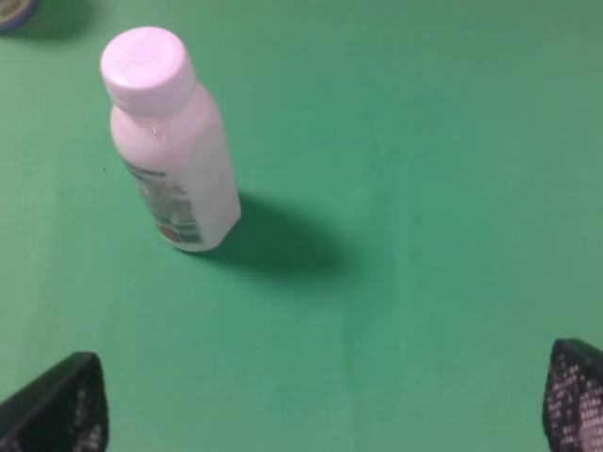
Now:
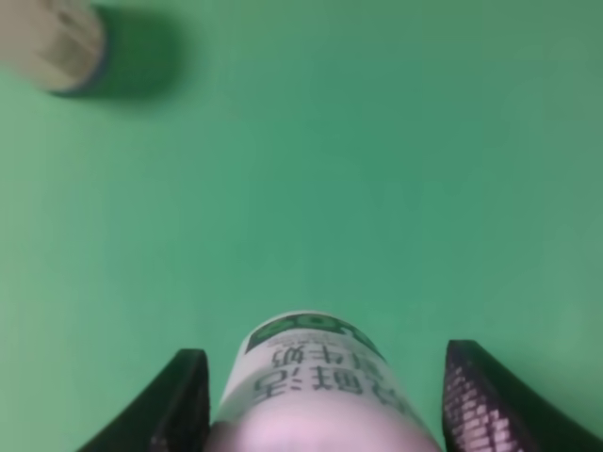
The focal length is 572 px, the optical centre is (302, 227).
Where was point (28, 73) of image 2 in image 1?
out of view
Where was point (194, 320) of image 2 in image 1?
[55, 188]
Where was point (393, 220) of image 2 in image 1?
[236, 124]
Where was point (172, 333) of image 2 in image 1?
[33, 198]
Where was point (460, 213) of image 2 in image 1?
[287, 121]
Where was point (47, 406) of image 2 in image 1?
out of view
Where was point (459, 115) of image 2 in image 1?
[292, 62]
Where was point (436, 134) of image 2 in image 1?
[275, 72]
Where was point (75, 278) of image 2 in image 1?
out of view
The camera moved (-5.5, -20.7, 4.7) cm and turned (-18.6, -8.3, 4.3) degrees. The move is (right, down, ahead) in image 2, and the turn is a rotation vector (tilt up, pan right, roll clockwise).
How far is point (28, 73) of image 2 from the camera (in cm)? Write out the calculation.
Same point in image 1: out of view, so can't triangulate
Estimated depth: about 36.6 cm
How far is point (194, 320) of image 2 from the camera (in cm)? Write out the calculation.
Same point in image 1: (55, 188)
Lens distortion: small
With the camera's turn undone = (55, 188) rotated by (18.6, 8.3, -4.3) degrees = (126, 14)
Parallax in y = 14 - 320 = -306 px
Pixels from centre = 14 - 227 = -213 px
Depth = (focal length * move down - pixels from centre * move ahead) / parallax = (572 * (-20.7) - (-213) * 4.7) / (-306) = (-11840.4 - (-1001.1)) / (-306) = -10839.3 / (-306) = 35.4 cm
